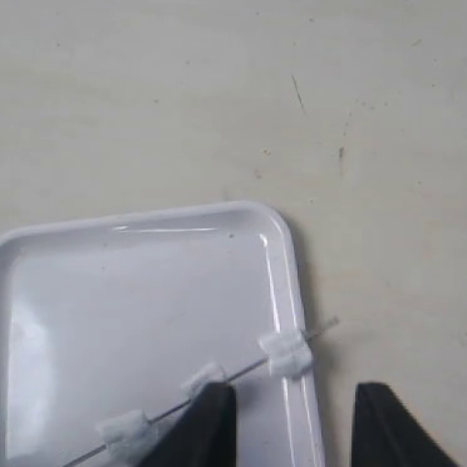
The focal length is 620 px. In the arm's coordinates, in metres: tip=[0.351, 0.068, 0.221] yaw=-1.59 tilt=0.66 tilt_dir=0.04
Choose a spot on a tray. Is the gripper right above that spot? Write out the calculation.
Tray: pixel (98, 313)
Spot straight below the gripper: (306, 446)
Error right in the picture ≈ -0.129 m
Error up in the picture ≈ 0.078 m
Picture right, in the arm's axes = (cos(yaw), sin(yaw)) = (cos(-1.59), sin(-1.59)) = (-0.019, -1.000)
Picture up, in the arm's axes = (-sin(yaw), cos(yaw)) = (1.000, -0.019)
Move = error right * picture right + error up * picture up = -0.129 * (-0.019, -1.000) + 0.078 * (1.000, -0.019) = (0.080, 0.128) m
New position = tip + move = (0.351, 0.068) + (0.080, 0.128) = (0.431, 0.196) m
Distance to move = sqrt(0.080^2 + 0.128^2) = 0.151 m
Lined up (within 0.02 m)? 0.151 >= 0.02, so no
